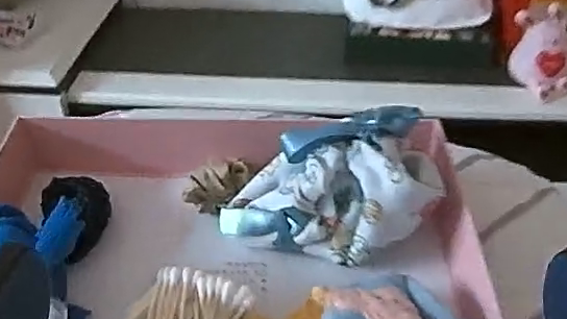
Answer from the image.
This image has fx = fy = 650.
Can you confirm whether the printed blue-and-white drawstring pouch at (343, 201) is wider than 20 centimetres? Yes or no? No.
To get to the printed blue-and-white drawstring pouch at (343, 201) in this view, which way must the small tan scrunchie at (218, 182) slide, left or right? right
